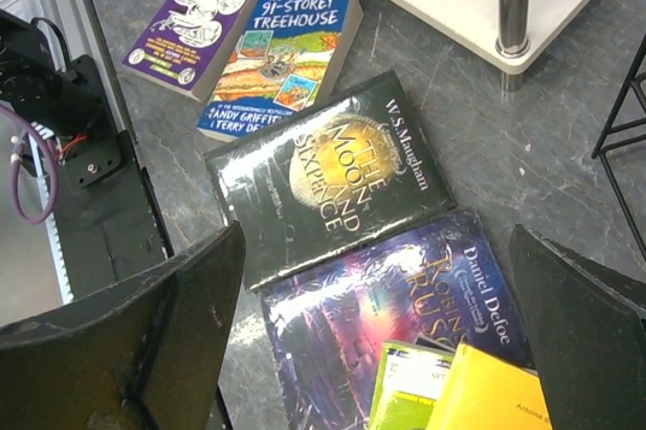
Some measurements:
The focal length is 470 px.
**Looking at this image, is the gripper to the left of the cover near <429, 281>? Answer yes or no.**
Yes

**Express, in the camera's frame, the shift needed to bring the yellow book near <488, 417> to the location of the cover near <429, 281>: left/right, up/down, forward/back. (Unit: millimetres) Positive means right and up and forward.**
[-31, 72, 95]

